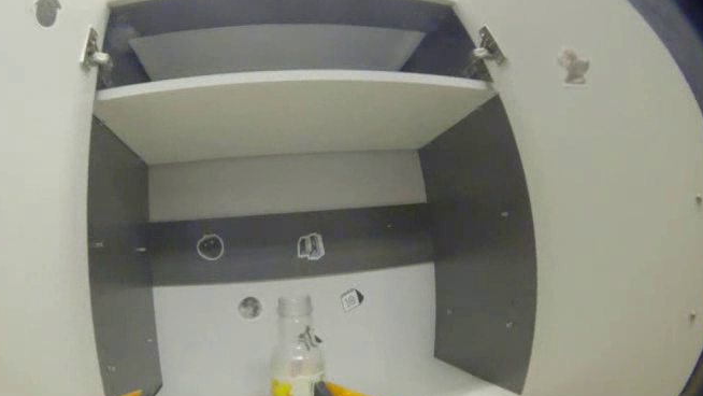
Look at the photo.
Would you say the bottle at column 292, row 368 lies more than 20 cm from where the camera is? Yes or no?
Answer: yes
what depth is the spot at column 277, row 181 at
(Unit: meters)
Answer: 0.561 m
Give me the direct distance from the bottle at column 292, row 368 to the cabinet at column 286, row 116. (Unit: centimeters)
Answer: 35.4 cm
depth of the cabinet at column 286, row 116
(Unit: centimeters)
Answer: 44.4 cm
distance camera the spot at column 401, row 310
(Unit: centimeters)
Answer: 58.6 cm
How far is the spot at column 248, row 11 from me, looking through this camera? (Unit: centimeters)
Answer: 40.5 cm
